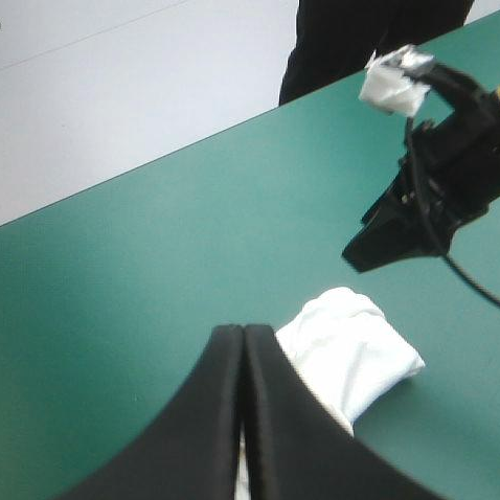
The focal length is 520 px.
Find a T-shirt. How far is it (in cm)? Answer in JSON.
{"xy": [350, 351], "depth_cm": 50.9}
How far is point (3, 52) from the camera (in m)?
2.079
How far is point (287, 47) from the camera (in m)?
1.945
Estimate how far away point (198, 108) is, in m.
1.799
